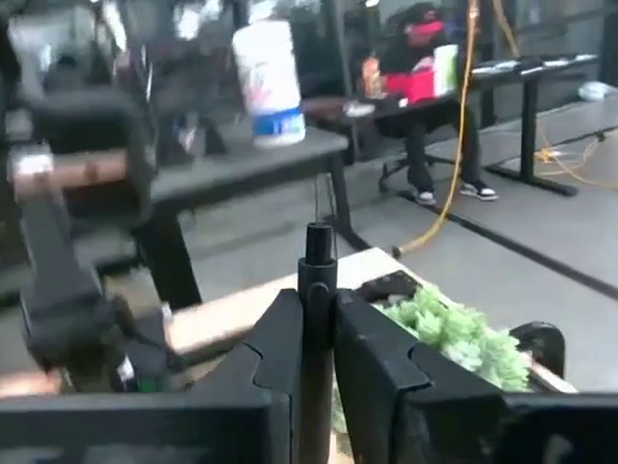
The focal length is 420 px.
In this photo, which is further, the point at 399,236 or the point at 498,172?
the point at 498,172

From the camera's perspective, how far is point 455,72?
2284 mm

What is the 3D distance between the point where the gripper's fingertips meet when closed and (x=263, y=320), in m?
0.028

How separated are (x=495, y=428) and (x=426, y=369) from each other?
0.089ft

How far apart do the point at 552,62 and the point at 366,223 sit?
1419 mm

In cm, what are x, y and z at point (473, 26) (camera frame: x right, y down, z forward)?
(84.7, -106.4, 221.3)

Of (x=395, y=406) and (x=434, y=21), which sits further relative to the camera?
(x=434, y=21)

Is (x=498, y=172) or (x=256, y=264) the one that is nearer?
(x=256, y=264)

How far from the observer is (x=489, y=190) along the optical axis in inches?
109.57

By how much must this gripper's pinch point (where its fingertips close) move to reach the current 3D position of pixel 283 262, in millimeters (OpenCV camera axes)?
(-151, 156, 2302)

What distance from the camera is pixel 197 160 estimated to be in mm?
835

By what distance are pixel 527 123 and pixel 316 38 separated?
1.581m

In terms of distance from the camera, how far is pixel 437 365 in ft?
0.220

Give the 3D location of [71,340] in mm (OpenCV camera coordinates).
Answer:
(-213, 98, 359)

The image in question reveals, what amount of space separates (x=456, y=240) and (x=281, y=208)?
1353mm

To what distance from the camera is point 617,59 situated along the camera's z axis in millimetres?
4373

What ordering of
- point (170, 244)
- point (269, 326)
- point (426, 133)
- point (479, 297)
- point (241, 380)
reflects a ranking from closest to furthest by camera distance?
1. point (241, 380)
2. point (269, 326)
3. point (170, 244)
4. point (479, 297)
5. point (426, 133)

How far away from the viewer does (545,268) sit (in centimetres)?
198.9

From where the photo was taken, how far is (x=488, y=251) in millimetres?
2192

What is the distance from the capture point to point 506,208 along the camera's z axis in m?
2.626

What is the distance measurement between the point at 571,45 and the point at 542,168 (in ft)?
6.367

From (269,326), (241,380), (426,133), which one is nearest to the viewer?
(241,380)

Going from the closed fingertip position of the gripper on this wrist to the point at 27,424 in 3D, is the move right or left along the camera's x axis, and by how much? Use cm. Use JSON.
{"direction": "left", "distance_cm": 2.7}

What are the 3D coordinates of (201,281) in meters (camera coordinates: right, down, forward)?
(-0.617, 0.284, 2.359)

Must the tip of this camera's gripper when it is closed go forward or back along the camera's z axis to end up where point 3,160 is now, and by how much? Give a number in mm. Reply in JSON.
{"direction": "forward", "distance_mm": 50}

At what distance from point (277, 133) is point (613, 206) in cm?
239.2

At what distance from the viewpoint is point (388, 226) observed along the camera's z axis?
103.84 inches
